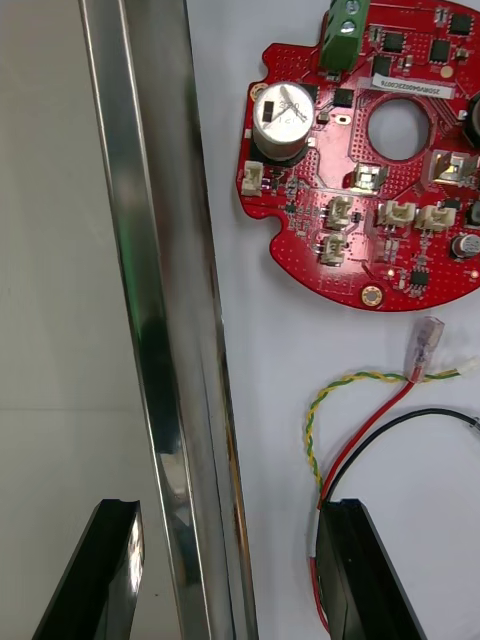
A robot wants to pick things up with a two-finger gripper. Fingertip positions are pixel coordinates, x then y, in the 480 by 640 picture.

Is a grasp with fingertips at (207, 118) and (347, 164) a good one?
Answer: Yes

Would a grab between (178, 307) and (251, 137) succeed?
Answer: No

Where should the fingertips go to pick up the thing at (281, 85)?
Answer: [[211, 140], [343, 163]]

